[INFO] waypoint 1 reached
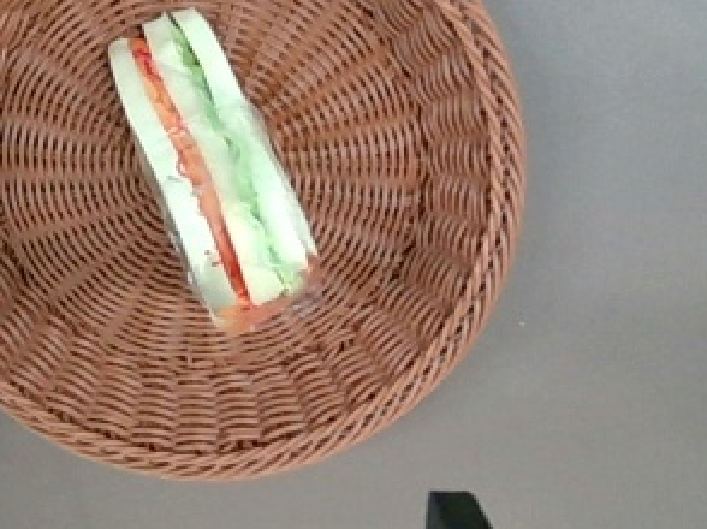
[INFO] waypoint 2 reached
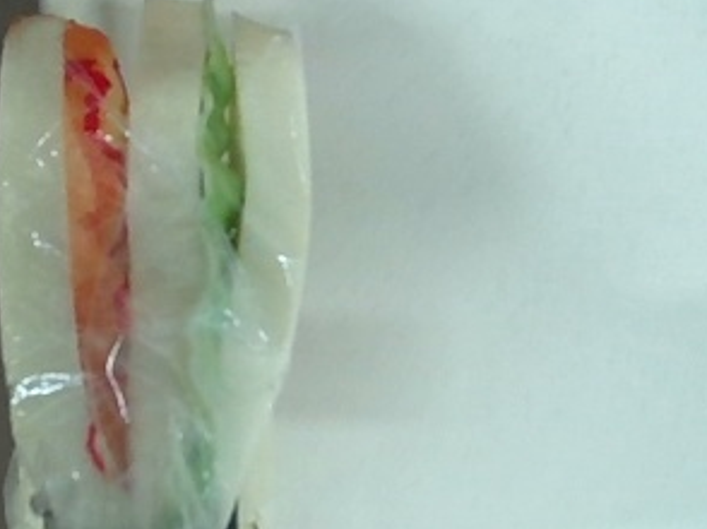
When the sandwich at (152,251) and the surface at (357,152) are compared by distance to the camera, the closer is the sandwich at (152,251).
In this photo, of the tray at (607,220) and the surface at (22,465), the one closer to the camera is the surface at (22,465).
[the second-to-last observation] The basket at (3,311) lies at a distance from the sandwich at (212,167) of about 15.4 centimeters.
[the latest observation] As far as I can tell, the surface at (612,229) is 22.3 centimeters from the camera.
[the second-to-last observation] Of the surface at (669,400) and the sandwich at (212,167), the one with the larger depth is the surface at (669,400).
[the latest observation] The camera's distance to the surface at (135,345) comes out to 12.6 centimeters.
